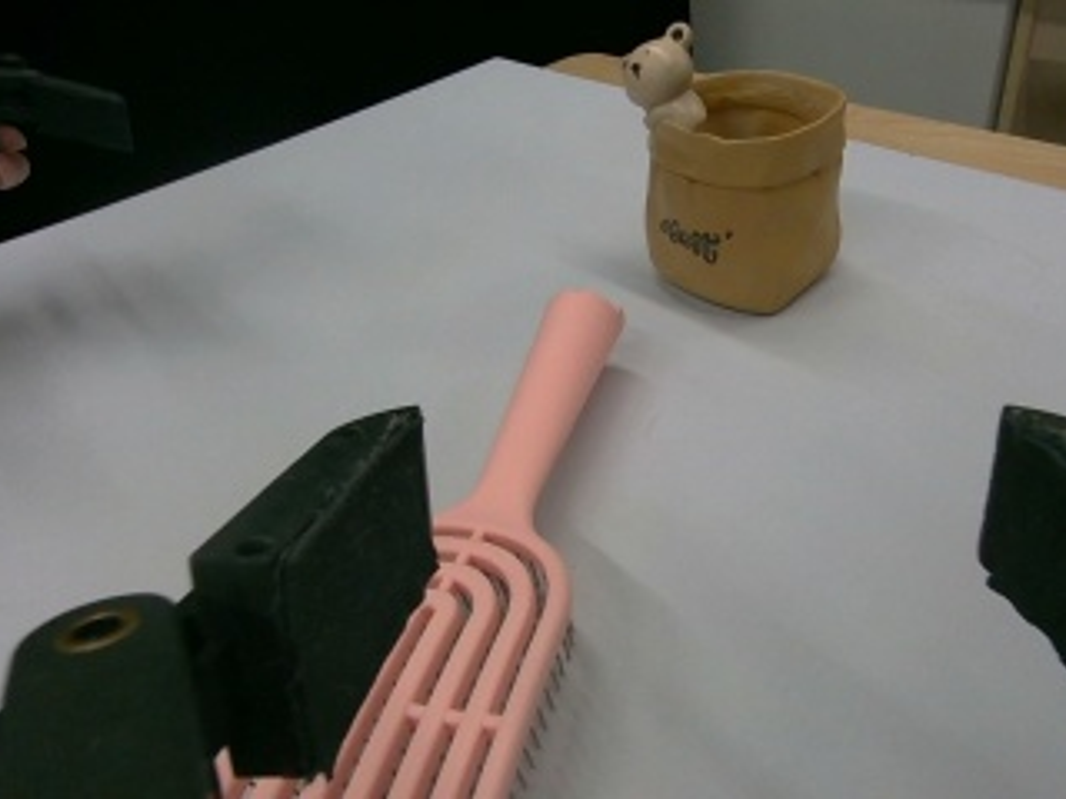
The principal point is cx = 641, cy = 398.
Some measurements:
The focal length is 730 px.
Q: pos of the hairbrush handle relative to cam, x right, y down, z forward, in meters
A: (-0.022, -0.027, 0.262)
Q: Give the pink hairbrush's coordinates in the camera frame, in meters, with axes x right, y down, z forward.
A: (-0.043, 0.071, 0.152)
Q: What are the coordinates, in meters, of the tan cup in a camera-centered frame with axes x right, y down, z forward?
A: (0.037, -0.081, 0.263)
